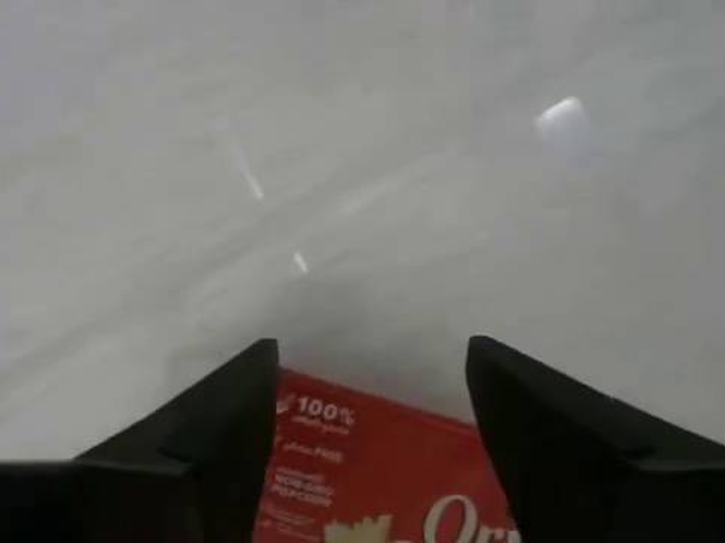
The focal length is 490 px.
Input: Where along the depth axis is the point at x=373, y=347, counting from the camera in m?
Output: 0.158 m
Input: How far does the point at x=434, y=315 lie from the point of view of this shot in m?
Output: 0.161 m
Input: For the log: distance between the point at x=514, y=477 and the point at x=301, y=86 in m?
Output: 0.133 m
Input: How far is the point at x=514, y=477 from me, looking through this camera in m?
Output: 0.086 m
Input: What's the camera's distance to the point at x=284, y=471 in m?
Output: 0.139 m
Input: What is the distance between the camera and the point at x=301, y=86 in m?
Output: 0.163 m
